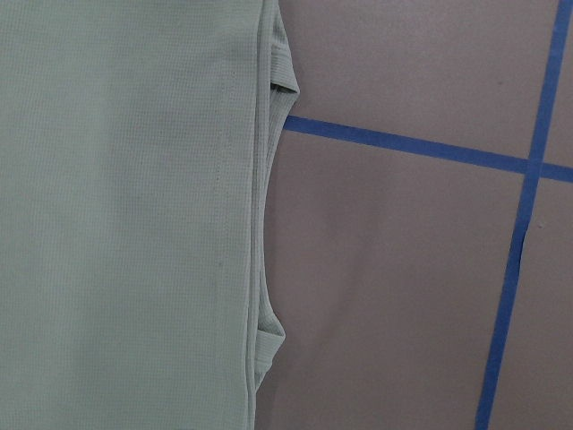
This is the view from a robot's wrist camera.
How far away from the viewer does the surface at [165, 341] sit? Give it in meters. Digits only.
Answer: 0.265
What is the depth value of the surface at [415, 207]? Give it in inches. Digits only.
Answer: 10.9
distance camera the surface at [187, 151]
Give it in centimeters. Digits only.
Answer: 26.3
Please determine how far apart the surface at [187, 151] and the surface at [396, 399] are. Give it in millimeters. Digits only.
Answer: 215
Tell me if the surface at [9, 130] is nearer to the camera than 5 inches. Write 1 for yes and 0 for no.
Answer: 0
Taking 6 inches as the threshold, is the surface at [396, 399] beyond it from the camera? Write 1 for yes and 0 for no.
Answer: 1
